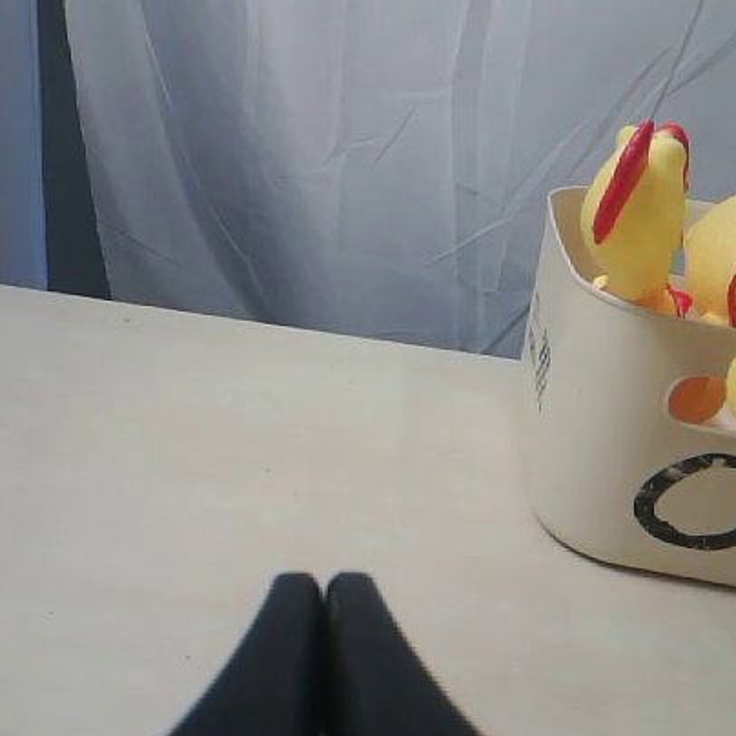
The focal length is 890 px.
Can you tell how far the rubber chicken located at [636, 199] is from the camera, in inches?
~13.1 in.
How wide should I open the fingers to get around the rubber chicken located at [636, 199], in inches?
~1.6 in.
